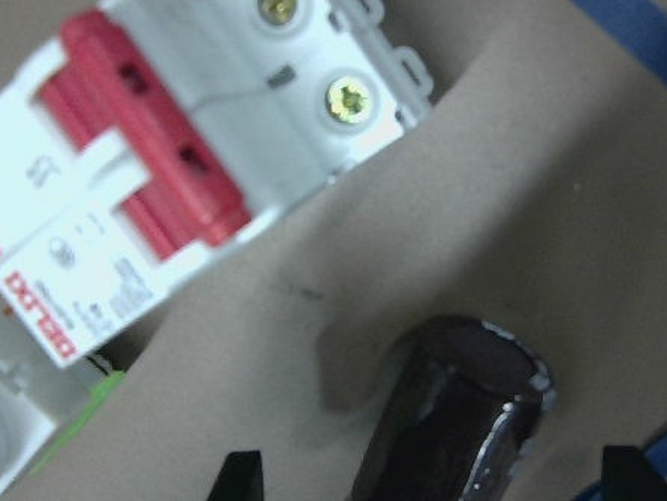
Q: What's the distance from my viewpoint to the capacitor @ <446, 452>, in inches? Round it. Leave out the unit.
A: 5
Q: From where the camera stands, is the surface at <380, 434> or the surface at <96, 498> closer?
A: surface at <380, 434>
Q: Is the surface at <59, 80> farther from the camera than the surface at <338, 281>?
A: No
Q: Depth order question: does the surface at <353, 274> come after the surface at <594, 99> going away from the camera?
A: Yes
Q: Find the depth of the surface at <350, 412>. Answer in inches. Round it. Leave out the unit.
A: 7
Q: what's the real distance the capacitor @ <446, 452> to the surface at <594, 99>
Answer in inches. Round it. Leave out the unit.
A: 3
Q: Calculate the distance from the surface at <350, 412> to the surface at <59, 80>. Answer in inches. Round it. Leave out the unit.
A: 4
